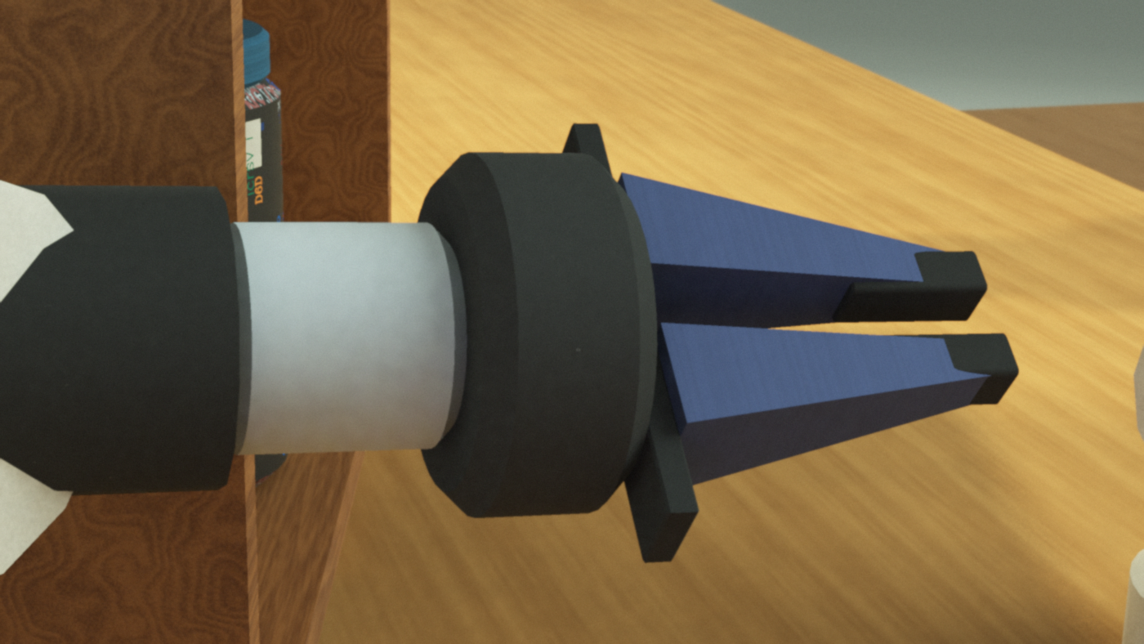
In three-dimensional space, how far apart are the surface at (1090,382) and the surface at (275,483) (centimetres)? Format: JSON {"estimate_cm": 34.4}
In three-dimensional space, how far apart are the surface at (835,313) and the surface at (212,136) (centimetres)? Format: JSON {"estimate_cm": 13.1}
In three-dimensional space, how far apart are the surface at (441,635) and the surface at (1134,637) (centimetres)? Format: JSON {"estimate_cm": 19.6}
